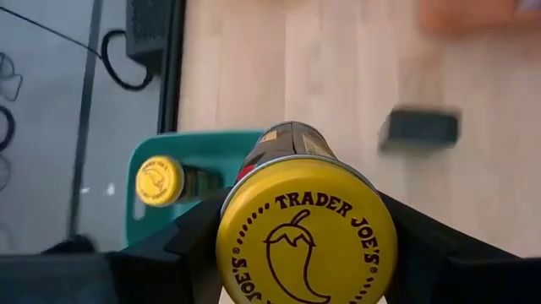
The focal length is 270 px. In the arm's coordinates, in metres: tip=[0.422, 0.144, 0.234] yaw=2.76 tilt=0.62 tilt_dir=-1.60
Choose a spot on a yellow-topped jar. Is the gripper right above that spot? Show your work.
Yellow-topped jar: pixel (306, 241)
Spot straight below the gripper: (297, 202)
Offset right in the image ≈ 0.008 m
Offset up in the image ≈ -0.012 m
Image right, in the arm's axes = (cos(yaw), sin(yaw)) = (cos(2.76), sin(2.76)) = (-0.928, 0.372)
Image up, in the arm's axes = (-sin(yaw), cos(yaw)) = (-0.372, -0.928)
Move = offset right · image right + offset up · image up = 0.008 · (-0.928, 0.372) + (-0.012) · (-0.372, -0.928) = (-0.003, 0.014) m
Target = tip + move = (0.422, 0.144) + (-0.003, 0.014) = (0.419, 0.158) m
Distance to move = √((-0.003)² + 0.014²) = 0.014 m
Lined up (within 0.02 m)? 0.014 < 0.02, so yes
